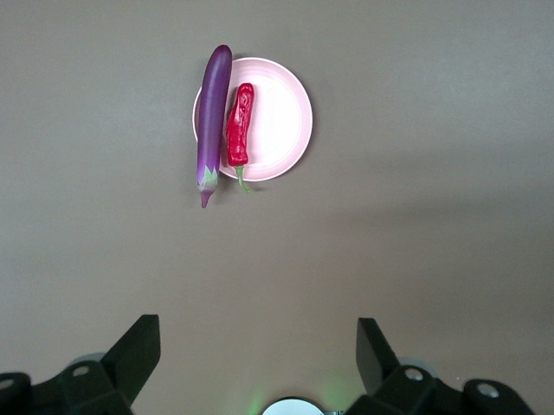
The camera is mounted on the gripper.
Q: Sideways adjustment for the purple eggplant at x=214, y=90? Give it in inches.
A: left: 3.5 inches
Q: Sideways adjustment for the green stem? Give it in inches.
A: left: 2.3 inches
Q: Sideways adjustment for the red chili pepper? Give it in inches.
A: left: 2.2 inches
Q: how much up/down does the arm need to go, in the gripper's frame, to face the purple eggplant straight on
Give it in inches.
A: up: 8.4 inches
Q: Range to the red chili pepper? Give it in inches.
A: 21.1 inches
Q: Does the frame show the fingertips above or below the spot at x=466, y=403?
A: above
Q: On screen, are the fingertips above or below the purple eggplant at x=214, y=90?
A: below
